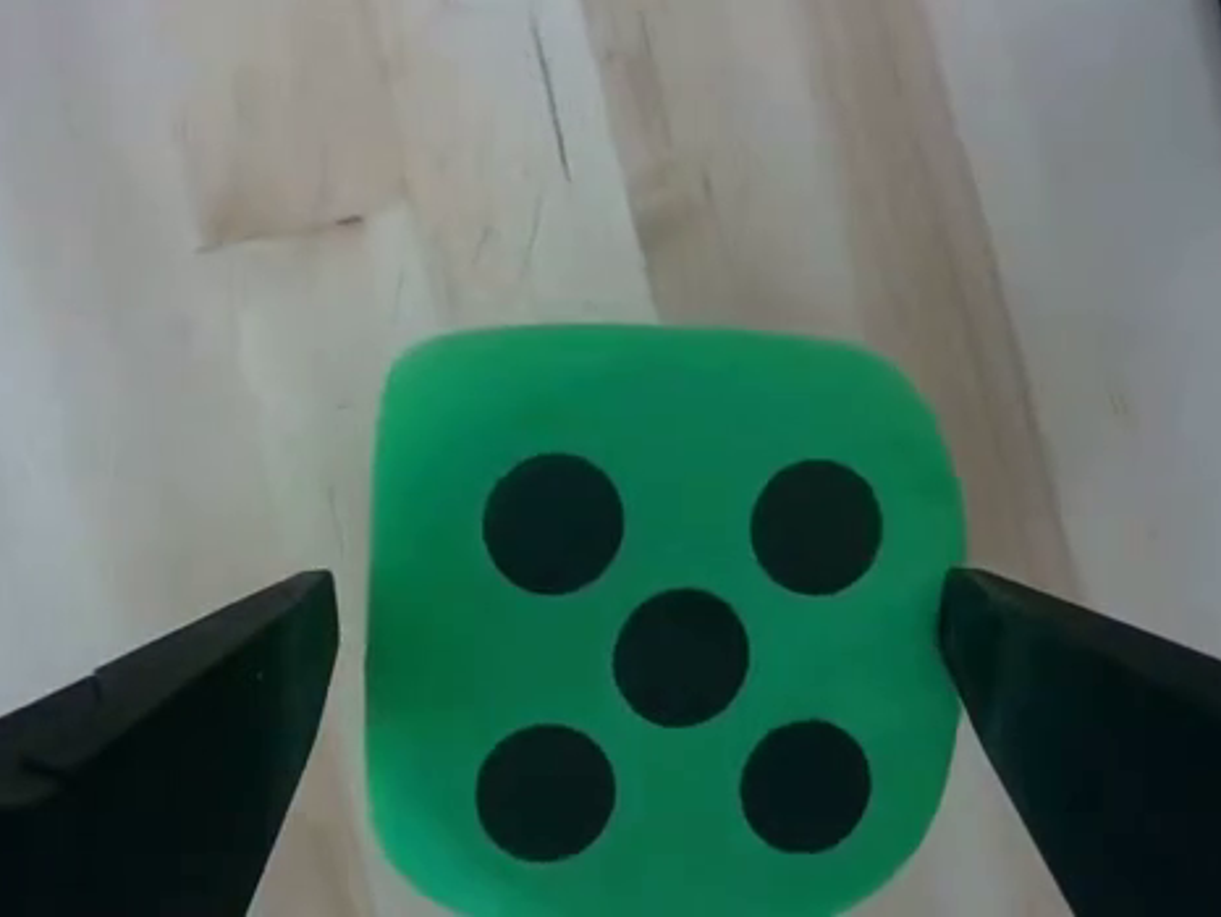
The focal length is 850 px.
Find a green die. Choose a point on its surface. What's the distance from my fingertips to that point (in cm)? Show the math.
Where the fingertips would meet: at (644, 602), depth ≈ 11.0 cm
Green die: at (672, 538), depth ≈ 10.4 cm
Ahead = object depth - fingertip depth = 10.4 - 11.0 = -0.6 cm
Right of the fingertips ≈ 0.3 cm
Down from the fingertips ≈ -0.9 cm
Total distance = sqrt(ahead^2 + right^2 + down^2) = sqrt((-0.6)^2 + 0.3^2 + (-0.9)^2) = 1.1 cm
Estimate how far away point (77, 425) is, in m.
0.17
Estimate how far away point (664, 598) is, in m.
0.10
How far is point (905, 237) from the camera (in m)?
0.18
